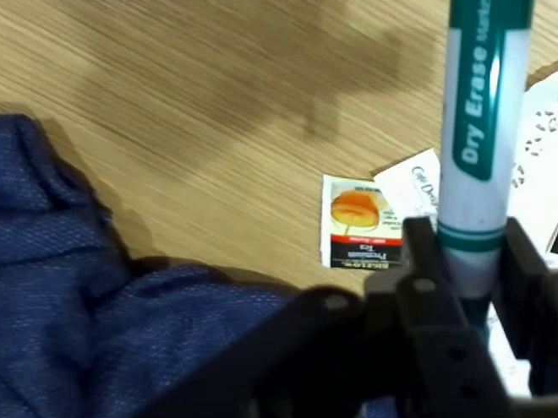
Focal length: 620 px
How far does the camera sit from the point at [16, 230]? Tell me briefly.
Close to 0.372 metres.
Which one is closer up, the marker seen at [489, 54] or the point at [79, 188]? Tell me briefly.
The marker seen at [489, 54], by the look of it.
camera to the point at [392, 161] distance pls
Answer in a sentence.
Its depth is about 0.354 metres.
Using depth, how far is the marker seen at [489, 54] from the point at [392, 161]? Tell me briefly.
Around 0.229 metres, point to point.
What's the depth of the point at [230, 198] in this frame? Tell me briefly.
0.391 metres from the camera.
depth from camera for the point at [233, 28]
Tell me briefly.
Approximately 0.341 metres.
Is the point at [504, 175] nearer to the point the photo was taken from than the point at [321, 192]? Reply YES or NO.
YES
